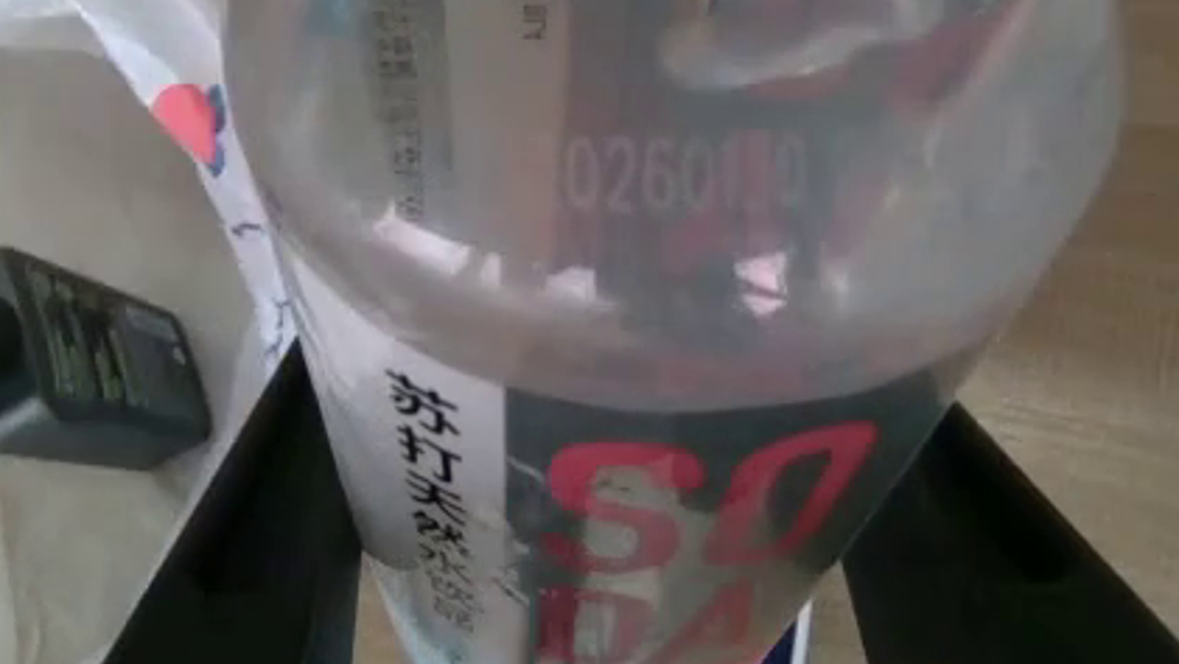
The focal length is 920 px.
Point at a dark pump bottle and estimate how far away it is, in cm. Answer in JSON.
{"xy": [63, 362], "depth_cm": 29.4}
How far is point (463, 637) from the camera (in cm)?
9.9
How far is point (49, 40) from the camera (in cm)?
34.5
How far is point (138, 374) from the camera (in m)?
0.33
